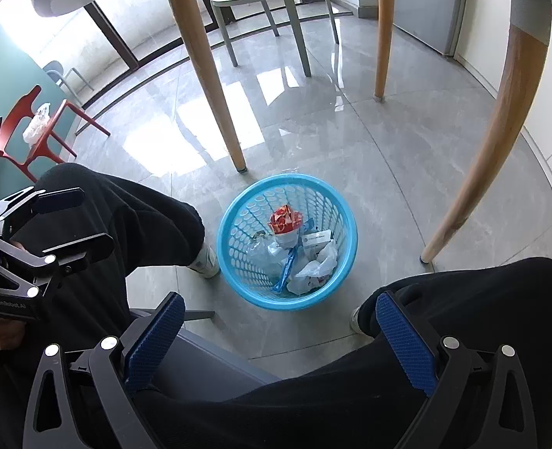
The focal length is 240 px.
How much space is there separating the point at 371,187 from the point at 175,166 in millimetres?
769

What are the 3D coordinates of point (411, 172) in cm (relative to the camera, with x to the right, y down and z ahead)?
(45.1, -17.6, 69.2)

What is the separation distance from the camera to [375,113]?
0.802 m

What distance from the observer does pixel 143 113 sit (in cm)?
117.3

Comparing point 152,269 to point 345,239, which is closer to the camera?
point 345,239

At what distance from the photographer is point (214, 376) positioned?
0.199 m

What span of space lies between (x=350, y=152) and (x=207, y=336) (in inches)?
29.98

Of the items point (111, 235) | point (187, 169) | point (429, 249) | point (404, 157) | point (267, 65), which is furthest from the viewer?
point (267, 65)

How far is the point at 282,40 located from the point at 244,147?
2.944ft

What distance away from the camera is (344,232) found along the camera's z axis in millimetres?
460

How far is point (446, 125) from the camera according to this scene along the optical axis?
2.359 feet

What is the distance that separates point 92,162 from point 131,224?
4.265 feet

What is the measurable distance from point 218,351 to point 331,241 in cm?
39.5

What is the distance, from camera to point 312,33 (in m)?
1.121

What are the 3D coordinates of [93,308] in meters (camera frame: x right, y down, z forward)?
(-0.180, 0.081, 0.173)

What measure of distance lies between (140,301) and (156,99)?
3.822ft

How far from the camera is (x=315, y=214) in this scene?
587mm

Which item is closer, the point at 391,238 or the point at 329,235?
the point at 329,235

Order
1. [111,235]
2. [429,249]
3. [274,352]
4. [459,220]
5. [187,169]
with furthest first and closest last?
[187,169] > [274,352] > [429,249] > [459,220] > [111,235]

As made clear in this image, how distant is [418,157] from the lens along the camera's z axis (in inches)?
27.73

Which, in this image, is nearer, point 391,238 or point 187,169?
point 391,238

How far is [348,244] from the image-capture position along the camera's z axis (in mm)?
419

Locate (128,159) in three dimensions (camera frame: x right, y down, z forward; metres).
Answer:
(-0.773, -0.344, 1.045)
